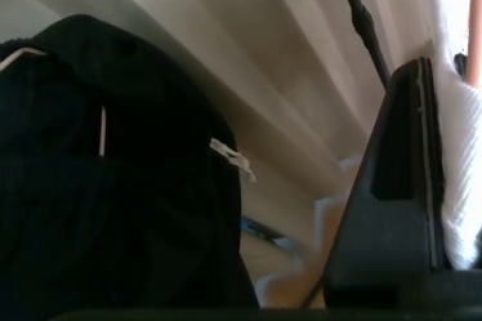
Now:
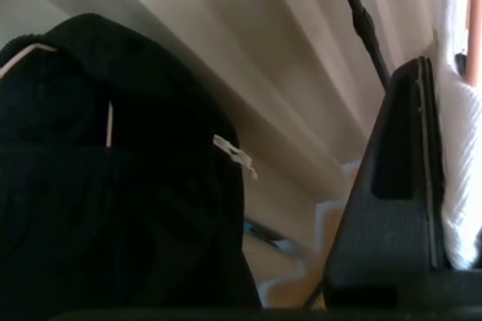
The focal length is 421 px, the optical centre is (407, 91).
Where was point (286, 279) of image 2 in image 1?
[286, 276]
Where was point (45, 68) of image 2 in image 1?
[34, 74]
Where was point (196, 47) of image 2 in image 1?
[192, 47]
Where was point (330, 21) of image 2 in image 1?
[328, 18]
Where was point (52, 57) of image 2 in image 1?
[42, 61]
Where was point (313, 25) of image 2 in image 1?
[311, 22]
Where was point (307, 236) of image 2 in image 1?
[306, 234]
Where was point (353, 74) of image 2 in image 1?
[352, 71]
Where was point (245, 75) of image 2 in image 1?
[242, 74]
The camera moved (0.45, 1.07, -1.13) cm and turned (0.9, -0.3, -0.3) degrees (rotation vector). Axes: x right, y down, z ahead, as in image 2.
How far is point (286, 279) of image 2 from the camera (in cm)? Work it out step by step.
In image 1: (286, 276)
Lens distortion: small
Without the rotation = (286, 276) rotated by (-0.9, 0.3, 0.3) degrees = (287, 283)
Shift in y = 283 - 279 = 4 px, too small to triangulate
Estimated depth ≈ 129.6 cm
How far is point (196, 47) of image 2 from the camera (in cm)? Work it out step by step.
In image 1: (192, 47)
Lens distortion: small
Without the rotation = (192, 47) rotated by (-0.9, 0.3, 0.3) degrees = (195, 53)
Shift in y = 53 - 47 = 6 px, too small to triangulate
Estimated depth ≈ 67.0 cm
